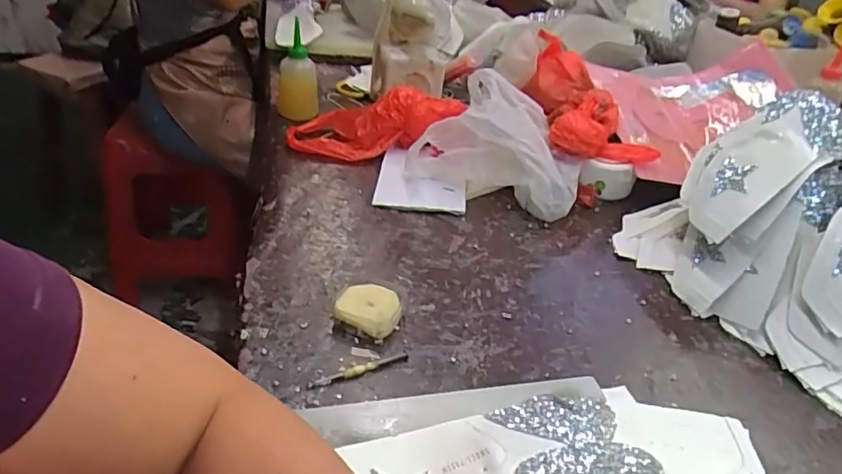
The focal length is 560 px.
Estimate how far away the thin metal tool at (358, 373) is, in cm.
51.0
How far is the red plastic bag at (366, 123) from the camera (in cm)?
88.6
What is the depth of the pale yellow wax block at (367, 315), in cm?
56.6
